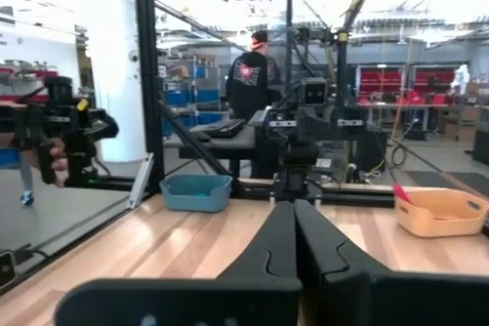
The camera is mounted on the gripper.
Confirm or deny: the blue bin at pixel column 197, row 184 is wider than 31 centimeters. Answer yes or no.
No.

